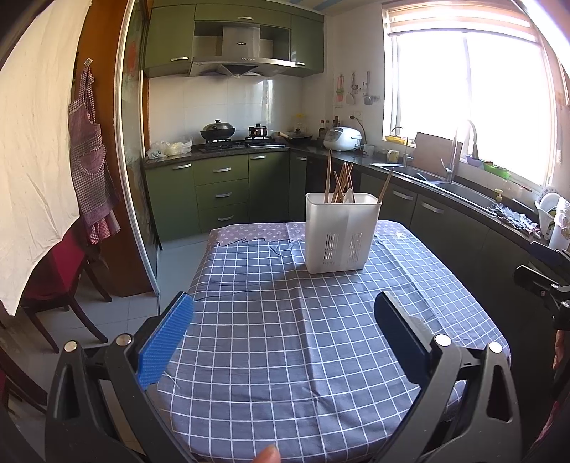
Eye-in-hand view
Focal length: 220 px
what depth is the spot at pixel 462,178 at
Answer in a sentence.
It's roughly 3.4 feet from the lens.
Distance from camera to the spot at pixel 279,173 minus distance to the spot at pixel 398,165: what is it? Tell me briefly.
By about 2.2 feet.
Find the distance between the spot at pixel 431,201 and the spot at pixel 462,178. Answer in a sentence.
It comes to 1.8 feet.
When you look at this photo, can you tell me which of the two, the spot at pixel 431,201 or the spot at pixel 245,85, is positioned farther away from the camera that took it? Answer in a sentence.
It would be the spot at pixel 245,85.
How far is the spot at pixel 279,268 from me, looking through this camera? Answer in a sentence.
The camera is 1.5 feet from the spot at pixel 279,268.
